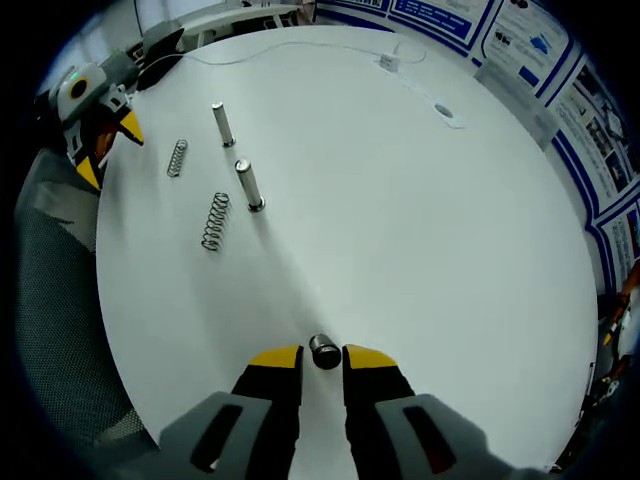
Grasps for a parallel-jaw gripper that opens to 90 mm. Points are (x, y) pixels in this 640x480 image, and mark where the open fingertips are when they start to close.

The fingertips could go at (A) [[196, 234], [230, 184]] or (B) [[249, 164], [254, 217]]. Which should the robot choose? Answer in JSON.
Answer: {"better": "B", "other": "finger_hits_object"}

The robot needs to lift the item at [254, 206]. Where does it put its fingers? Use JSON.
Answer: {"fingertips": [[224, 199], [277, 180]]}

